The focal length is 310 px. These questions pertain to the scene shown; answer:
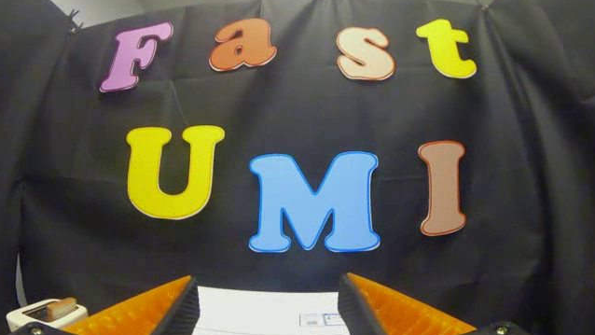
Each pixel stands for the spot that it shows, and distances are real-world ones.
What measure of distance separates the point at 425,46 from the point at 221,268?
1.018 meters

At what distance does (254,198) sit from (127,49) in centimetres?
81.3

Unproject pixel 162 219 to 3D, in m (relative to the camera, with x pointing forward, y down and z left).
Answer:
(0.783, 0.170, 0.372)

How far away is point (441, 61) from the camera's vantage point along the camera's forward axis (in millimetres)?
876

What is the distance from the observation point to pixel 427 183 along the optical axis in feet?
2.547

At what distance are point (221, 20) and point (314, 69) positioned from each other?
1.479 feet

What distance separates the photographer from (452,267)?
72.8 cm

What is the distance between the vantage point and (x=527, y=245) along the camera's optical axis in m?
0.685

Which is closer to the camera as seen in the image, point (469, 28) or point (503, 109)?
point (503, 109)

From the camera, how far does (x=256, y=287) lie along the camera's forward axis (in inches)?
29.17

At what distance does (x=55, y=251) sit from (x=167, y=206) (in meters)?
0.467

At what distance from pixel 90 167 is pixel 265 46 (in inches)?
28.71

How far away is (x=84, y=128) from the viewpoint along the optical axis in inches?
33.44

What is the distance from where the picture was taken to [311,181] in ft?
2.610

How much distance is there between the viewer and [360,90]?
86.1cm

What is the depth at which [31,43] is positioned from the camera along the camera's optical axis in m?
0.744

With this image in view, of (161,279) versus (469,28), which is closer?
(161,279)

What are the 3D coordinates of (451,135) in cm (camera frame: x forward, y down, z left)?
(80.5, -10.1, -45.0)

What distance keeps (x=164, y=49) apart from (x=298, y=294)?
3.259 feet

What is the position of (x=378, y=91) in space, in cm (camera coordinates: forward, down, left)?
(85.8, -25.3, -24.1)

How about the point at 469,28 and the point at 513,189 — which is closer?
the point at 513,189
